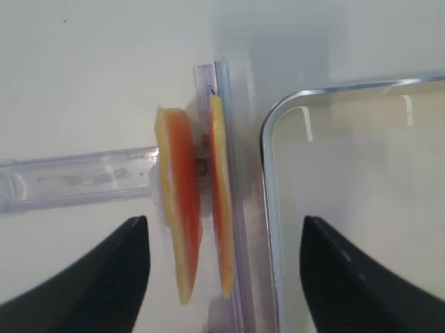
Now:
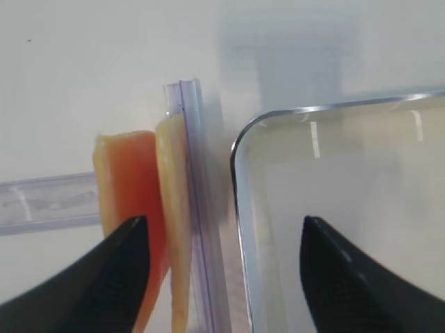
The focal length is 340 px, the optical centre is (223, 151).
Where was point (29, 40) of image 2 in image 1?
[65, 21]
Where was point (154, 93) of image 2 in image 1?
[185, 74]
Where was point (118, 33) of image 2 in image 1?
[152, 16]
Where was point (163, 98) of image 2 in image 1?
[194, 79]
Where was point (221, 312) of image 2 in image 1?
[243, 282]
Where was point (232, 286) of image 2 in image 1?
[254, 258]
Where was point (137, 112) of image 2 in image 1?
[168, 92]
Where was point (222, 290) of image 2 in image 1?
[245, 261]
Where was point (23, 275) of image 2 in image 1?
[55, 247]
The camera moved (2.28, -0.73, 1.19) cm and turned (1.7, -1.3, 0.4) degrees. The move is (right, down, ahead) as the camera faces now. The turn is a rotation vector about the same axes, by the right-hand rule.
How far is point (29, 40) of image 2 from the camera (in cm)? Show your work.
Same point in image 1: (65, 21)
Lens distortion: small
Corrected for the turn = (65, 21) rotated by (-1.7, 1.3, -0.4) degrees = (75, 35)
Shift in x = 75 − 29 = 46 px
Pixels from centre = 75 − 223 = -148 px
Depth = (focal length × move right − pixels from centre × move ahead) ÷ shift = (340 × 2.28 − (-148) × 1.19) ÷ 46 = (775.2 − (-176.12)) ÷ 46 = 951.32 ÷ 46 = 20.7 cm
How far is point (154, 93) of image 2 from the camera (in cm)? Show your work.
Same point in image 1: (185, 74)
Lens distortion: small
Corrected for the turn = (185, 74) rotated by (-1.7, 1.3, -0.4) degrees = (193, 85)
Shift in x = 193 − 154 = 39 px
Pixels from centre = 193 − 223 = -30 px
Depth = (focal length × move right − pixels from centre × move ahead) ÷ shift = (340 × 2.28 − (-30) × 1.19) ÷ 39 = (775.2 − (-35.7)) ÷ 39 = 810.9 ÷ 39 = 20.8 cm
